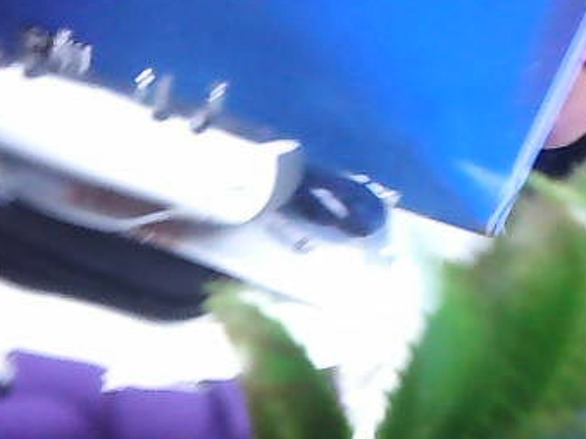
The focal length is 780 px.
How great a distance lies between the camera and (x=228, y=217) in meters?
0.402

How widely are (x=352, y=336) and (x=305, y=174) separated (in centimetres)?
15.6

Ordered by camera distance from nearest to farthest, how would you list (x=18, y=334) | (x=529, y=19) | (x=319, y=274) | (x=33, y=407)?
(x=33, y=407) < (x=18, y=334) < (x=319, y=274) < (x=529, y=19)

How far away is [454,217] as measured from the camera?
0.624 meters

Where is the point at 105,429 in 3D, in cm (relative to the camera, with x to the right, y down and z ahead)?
(-7.4, 8.4, 31.8)

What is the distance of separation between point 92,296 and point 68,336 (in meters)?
0.042

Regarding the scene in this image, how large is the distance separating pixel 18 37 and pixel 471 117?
0.342 meters

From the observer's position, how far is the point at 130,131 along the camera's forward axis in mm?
386

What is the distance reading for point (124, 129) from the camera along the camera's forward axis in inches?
15.20

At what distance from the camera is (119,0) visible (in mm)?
574

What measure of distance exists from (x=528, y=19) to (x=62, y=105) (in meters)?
0.323

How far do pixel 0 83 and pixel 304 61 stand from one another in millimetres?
240

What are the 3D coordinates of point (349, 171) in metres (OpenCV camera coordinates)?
(0.044, -0.038, 0.616)

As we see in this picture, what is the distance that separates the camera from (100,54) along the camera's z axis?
59.7cm

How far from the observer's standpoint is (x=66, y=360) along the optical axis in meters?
0.309

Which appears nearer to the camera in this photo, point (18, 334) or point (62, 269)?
point (18, 334)

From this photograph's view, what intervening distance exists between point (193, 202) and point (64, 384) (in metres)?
0.121

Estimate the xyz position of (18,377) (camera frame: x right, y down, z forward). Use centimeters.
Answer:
(-10.0, 5.8, 29.4)

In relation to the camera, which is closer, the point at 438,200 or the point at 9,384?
the point at 9,384

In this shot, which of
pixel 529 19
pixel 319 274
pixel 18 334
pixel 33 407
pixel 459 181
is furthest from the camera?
pixel 459 181

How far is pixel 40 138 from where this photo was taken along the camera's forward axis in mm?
388

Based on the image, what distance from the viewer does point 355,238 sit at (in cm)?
51.1

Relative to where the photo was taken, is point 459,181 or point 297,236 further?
point 459,181
